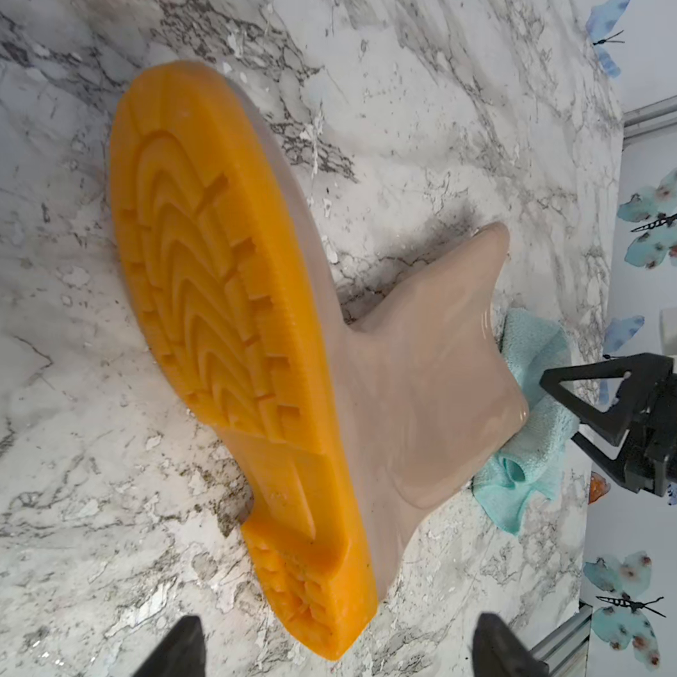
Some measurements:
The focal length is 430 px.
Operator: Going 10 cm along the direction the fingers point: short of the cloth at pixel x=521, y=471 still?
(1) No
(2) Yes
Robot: 2
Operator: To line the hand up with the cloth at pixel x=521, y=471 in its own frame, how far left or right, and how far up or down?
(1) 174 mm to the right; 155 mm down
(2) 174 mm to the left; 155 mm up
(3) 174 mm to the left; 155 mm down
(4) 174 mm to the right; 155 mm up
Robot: 1
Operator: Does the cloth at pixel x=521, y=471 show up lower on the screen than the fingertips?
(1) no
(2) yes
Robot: 1
